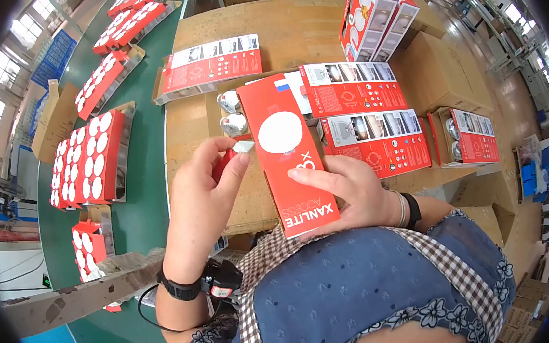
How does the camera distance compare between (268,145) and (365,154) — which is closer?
(268,145)

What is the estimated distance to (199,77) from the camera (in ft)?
1.707

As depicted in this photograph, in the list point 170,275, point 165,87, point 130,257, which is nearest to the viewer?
point 170,275

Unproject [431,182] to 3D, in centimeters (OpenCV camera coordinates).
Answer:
(52.6, 3.4, 51.3)

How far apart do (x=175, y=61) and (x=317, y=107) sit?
0.488m

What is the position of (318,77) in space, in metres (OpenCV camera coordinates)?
(0.125, -0.266, 0.513)

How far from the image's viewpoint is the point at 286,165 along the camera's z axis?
0.208m

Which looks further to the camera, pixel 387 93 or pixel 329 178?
pixel 387 93

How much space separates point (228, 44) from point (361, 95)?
1.450 feet

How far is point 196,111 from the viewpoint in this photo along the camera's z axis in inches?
21.21

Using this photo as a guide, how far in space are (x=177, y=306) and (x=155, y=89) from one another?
646mm

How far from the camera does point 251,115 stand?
0.718 ft

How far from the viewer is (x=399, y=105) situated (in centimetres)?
48.8

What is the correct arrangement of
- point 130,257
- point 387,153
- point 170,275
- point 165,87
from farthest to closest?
point 165,87, point 387,153, point 130,257, point 170,275

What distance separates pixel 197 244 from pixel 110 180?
0.559 meters

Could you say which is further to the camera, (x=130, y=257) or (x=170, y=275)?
(x=130, y=257)

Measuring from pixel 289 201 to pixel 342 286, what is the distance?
0.335 feet

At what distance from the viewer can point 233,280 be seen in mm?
199

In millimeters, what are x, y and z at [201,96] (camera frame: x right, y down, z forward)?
(-218, -224, 539)

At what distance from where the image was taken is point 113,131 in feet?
1.630

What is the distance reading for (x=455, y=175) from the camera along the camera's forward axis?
0.509 m

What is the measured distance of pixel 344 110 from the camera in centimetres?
48.8

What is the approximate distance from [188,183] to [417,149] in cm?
57.2
